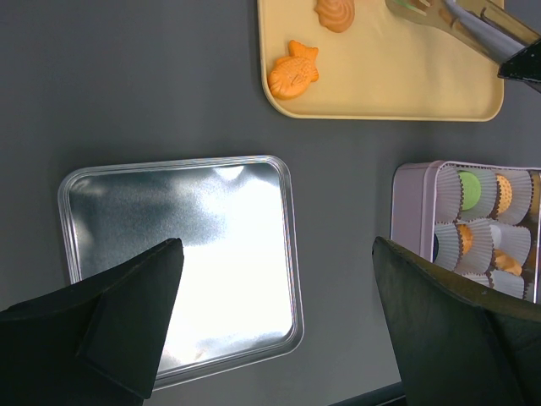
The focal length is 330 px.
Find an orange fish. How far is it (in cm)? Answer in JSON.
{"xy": [293, 72], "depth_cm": 28.8}
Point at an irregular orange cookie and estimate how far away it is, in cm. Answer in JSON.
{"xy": [336, 13], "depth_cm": 30.6}
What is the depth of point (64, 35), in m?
0.241
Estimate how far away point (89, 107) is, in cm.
24.9
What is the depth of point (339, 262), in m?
0.340
